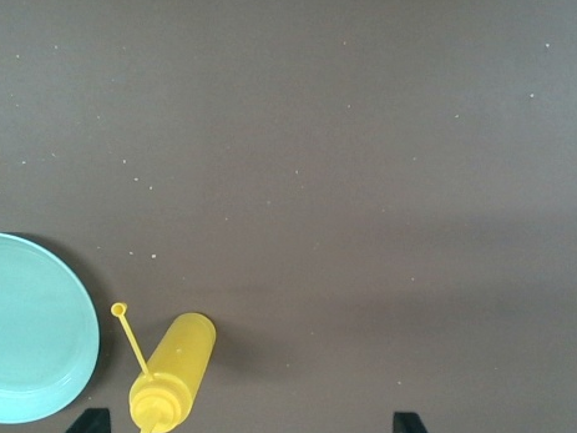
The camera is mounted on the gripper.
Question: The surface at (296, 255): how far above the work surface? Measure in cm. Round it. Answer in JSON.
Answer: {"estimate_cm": 0}

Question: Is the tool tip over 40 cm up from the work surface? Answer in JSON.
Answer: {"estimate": false}

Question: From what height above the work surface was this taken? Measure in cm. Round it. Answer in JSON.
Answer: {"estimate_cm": 47}

